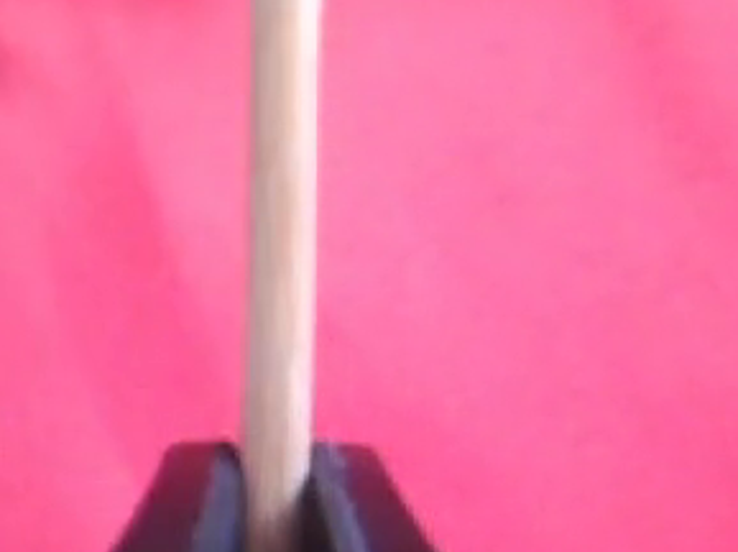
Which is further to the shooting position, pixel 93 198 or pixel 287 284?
pixel 93 198

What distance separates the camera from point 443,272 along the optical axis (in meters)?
0.199

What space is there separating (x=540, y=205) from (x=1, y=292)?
87mm

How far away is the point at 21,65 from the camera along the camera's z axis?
19.7 centimetres

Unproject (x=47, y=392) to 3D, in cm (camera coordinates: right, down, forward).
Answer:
(-5.1, 1.9, 19.8)

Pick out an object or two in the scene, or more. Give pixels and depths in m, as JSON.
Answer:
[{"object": "stick", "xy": [282, 106], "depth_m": 0.097}]

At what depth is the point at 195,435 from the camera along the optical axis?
0.199 meters

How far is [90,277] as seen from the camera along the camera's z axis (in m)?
0.198

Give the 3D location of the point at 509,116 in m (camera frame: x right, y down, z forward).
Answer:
(0.022, -0.025, 0.198)

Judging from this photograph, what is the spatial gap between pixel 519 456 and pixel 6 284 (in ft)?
0.280

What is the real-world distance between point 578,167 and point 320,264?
0.141ft

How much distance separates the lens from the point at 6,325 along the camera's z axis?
0.198m

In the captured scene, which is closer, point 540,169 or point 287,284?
point 287,284

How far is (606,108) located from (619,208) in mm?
16

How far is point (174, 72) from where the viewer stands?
7.76 inches

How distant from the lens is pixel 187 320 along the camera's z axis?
0.651 feet

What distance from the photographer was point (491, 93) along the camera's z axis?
0.198 metres
